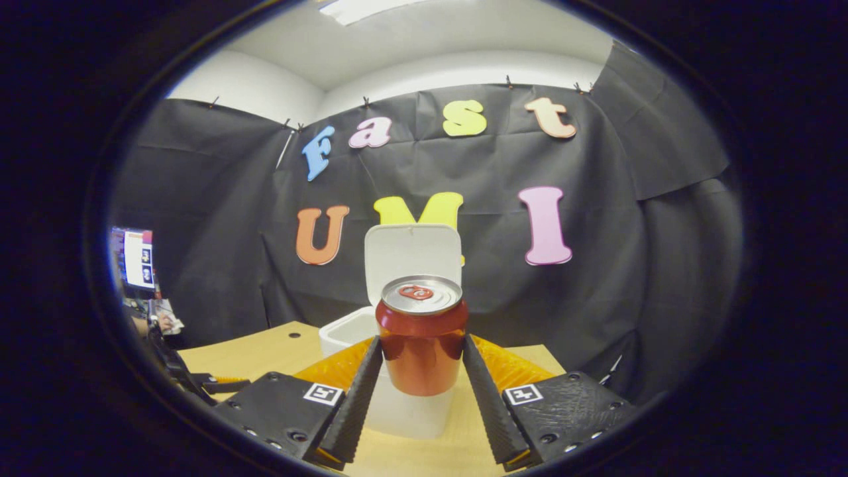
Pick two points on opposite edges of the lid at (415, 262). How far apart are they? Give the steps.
Actual span ≈ 19.1 cm
Edge pixels: (365, 266), (460, 260)
Span in pixels = √((460 − 365)² + (266 − 260)²) = 95 px
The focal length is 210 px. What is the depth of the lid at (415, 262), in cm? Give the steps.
Depth = focal length × actual span ÷ span in pixels = 210 × 19.1 ÷ 95 = 42.2 cm
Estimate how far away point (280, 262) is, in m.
0.929
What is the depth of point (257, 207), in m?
0.913
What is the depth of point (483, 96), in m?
0.778
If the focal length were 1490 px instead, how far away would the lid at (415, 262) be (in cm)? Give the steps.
Depth = focal length × actual span ÷ span in pixels = 1490 × 19.1 ÷ 95 = 299.6 cm
